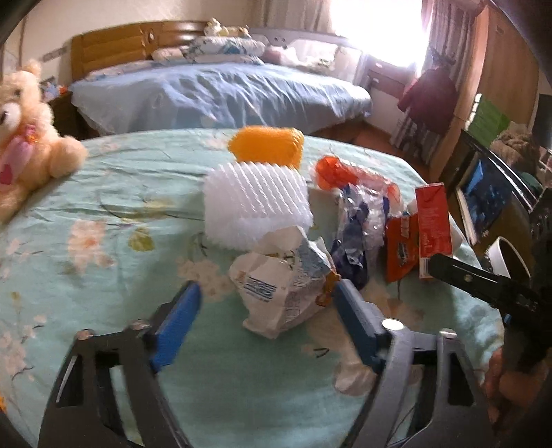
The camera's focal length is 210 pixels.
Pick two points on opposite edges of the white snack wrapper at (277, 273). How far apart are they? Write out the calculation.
Real size ≈ 5.6 cm
Edges: (259, 241), (304, 320)
Size in the image = √((304 − 259)² + (320 − 241)²) = 91 px
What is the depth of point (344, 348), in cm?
11.9
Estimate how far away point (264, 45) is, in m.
1.313
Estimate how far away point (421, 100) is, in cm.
131.8
